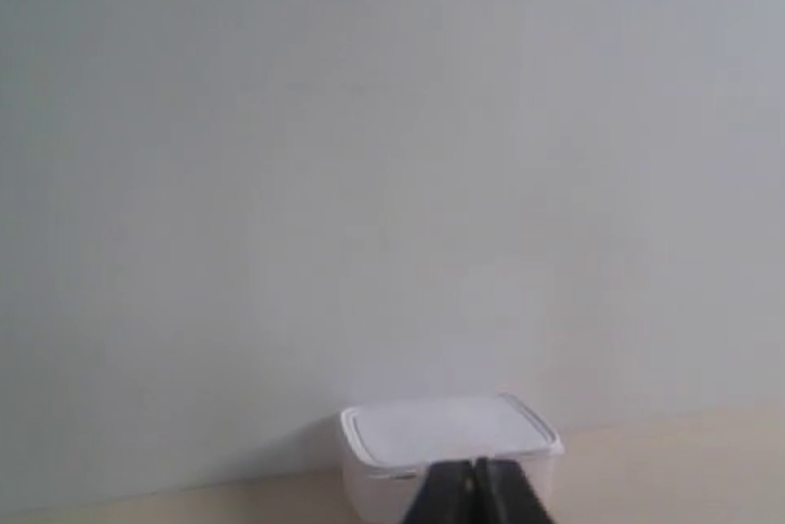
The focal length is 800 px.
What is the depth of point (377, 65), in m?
0.656
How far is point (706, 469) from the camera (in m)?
0.795
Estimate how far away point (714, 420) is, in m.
0.906
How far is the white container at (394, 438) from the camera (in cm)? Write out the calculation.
Real size: about 19.1 cm
Opposite edges: (342, 471), (559, 442)
Apparent size = sqrt((559 - 342)^2 + (471 - 442)^2) = 219 px
Depth = focal length * real size / apparent size = 800 * 19.1 / 219 = 69.8 cm
